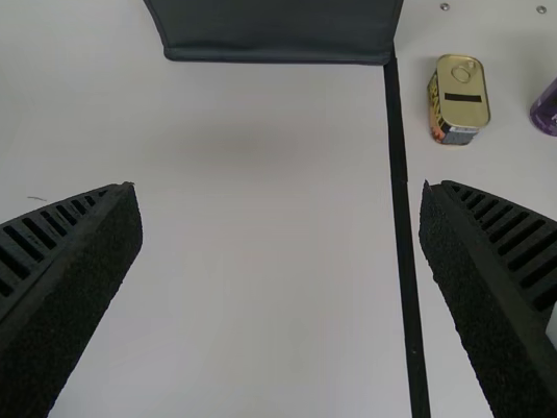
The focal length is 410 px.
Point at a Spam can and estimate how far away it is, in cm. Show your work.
Pixel: (456, 89)
Edge pixels: (456, 55), (461, 144)
Span in the image = √((461 − 456)² + (144 − 55)²) = 89 px
Actual span ≈ 11.0 cm
Depth = focal length × actual span / span in the image = 410 × 11.0 / 89 = 50.7 cm
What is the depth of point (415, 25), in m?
0.577
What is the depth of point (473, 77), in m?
0.484
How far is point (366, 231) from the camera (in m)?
0.449
